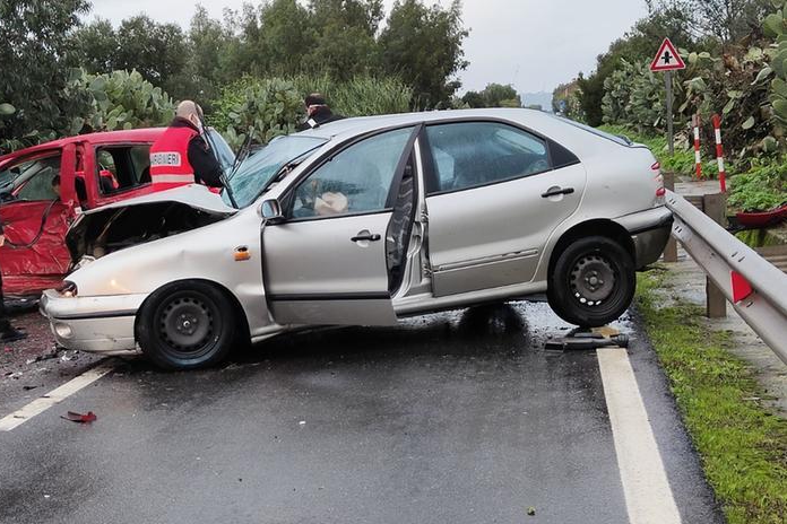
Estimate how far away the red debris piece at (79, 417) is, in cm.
684.8
